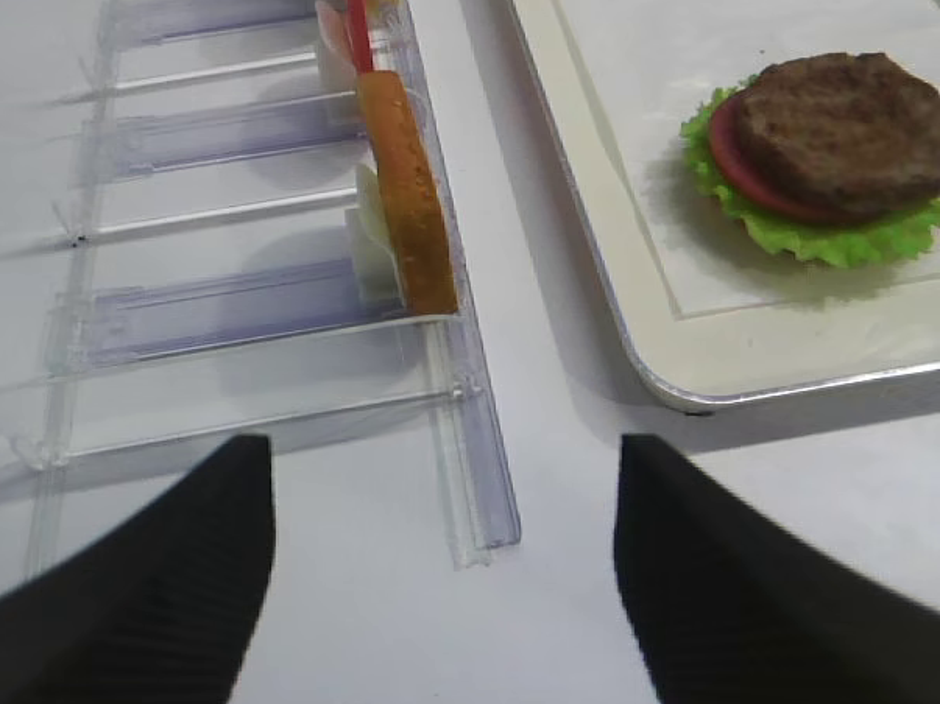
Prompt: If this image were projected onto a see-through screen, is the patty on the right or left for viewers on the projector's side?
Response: Right.

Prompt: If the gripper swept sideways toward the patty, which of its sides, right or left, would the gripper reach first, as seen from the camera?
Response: Left.

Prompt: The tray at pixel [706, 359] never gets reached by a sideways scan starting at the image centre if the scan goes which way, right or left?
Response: Left.

